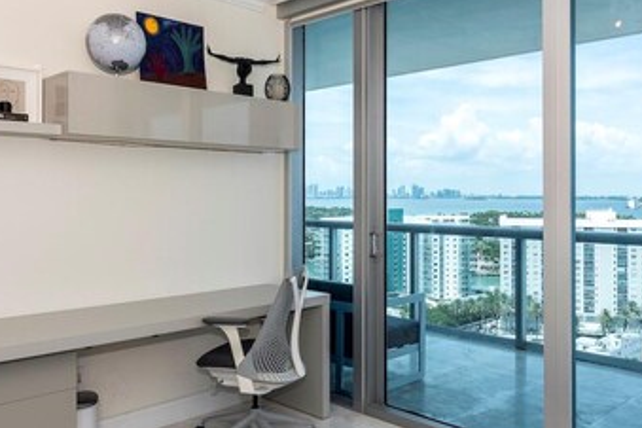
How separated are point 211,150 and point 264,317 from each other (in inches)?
45.3

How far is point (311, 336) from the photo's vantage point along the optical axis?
3800mm

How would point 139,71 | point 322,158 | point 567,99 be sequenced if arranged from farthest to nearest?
point 322,158, point 139,71, point 567,99

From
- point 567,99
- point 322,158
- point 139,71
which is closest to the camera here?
point 567,99

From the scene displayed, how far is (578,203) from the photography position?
2925mm

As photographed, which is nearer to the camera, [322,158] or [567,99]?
[567,99]

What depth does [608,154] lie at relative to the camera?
2.84 metres

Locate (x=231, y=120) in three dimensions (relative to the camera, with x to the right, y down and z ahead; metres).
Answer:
(-0.53, -0.55, 3.58)

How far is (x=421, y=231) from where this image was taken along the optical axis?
145 inches

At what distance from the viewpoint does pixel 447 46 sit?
349cm

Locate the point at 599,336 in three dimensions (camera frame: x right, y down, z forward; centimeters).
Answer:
(133, 59, 294)

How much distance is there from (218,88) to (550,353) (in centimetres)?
248

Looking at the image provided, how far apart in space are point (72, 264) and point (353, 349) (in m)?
1.80

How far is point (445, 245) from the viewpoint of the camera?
3.58 metres

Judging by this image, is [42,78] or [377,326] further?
[377,326]

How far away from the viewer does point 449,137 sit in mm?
3464

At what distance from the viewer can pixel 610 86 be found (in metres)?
2.82

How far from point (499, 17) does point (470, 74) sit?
1.07ft

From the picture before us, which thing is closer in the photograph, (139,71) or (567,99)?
(567,99)

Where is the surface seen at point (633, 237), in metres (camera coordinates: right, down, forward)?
(1.43, 0.11, 2.82)

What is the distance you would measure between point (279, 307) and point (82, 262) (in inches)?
44.3

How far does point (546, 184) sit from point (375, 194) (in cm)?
112

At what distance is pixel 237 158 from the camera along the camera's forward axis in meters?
4.00
